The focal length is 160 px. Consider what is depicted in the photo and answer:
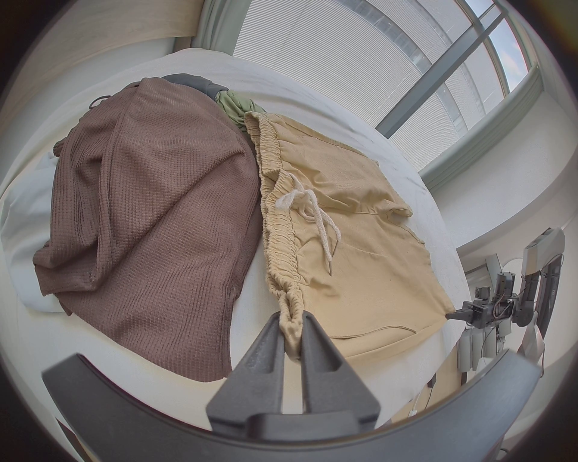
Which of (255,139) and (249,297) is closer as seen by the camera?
(249,297)

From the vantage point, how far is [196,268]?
0.360ft

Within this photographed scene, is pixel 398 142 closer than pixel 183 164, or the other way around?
pixel 183 164

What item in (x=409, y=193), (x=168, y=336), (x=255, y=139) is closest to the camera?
(x=168, y=336)

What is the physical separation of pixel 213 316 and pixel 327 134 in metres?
0.497

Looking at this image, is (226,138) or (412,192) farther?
(412,192)

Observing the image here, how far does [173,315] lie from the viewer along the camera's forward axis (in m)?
0.084

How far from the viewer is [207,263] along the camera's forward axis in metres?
0.117

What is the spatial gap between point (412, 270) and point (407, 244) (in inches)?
2.80

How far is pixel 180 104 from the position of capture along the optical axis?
5.24 inches

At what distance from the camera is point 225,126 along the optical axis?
0.571 feet

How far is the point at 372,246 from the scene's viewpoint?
235 millimetres

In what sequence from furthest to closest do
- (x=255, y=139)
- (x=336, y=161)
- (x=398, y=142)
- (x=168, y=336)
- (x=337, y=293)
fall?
(x=398, y=142) > (x=336, y=161) > (x=255, y=139) > (x=337, y=293) > (x=168, y=336)

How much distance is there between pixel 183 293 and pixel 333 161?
0.301 m

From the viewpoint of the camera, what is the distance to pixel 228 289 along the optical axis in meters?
0.117

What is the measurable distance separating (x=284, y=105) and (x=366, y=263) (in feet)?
1.537

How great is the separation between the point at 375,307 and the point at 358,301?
1.43 inches

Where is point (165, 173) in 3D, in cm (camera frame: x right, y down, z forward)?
(-10.4, -4.8, 10.5)

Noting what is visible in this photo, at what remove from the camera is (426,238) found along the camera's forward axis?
0.428 metres

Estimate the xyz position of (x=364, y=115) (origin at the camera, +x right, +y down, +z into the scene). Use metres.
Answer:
(0.656, -1.009, 1.071)

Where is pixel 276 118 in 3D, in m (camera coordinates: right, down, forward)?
(-0.021, -0.185, 0.221)

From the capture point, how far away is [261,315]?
0.134 metres

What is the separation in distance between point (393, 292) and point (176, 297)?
0.956ft
